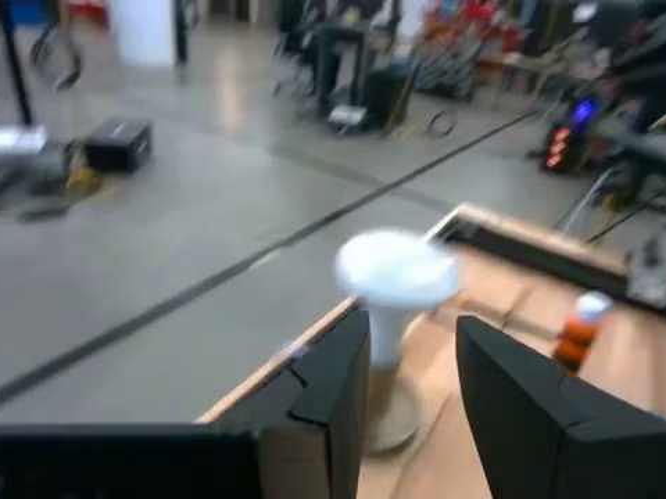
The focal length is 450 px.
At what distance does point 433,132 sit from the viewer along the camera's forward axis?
15.640ft

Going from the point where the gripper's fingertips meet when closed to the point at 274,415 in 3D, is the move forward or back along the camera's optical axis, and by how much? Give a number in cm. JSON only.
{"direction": "back", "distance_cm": 4.6}

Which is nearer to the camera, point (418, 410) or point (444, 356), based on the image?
point (418, 410)

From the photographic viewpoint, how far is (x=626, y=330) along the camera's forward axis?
0.566m

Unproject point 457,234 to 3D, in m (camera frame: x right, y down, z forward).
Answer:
(0.208, -0.024, 0.738)

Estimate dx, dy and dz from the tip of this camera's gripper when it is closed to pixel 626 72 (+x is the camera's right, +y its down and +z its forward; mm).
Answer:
(238, -176, 264)

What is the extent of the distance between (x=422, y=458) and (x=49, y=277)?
79.17 inches

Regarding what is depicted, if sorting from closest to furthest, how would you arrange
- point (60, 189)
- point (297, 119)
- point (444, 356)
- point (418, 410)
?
point (418, 410) → point (444, 356) → point (60, 189) → point (297, 119)

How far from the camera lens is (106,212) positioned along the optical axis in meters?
2.493

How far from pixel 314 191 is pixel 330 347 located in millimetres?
2968

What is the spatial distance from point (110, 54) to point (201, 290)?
5.026 m

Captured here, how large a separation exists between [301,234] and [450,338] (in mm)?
1989

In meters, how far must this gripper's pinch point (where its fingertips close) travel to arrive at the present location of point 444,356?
0.413

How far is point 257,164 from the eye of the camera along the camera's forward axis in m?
3.346

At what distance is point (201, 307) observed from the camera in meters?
1.866

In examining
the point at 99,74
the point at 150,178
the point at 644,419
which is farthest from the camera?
the point at 99,74

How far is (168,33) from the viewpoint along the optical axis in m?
5.245

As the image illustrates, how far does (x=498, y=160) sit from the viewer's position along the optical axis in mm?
4181

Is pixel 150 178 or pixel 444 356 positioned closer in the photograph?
pixel 444 356

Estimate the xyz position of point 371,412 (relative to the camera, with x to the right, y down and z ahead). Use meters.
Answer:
(0.033, 0.141, 0.385)

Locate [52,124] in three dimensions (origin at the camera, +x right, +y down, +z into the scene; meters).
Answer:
(-2.089, -0.939, 3.541)

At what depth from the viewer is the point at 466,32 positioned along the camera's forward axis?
5.595m

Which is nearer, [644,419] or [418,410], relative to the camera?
[644,419]

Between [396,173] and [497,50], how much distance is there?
11.097 feet

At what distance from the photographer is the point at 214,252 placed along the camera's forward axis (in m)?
2.239

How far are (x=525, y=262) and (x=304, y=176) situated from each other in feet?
8.684

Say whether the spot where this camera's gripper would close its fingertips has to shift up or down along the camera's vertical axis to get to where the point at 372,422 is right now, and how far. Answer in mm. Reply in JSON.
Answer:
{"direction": "down", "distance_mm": 129}
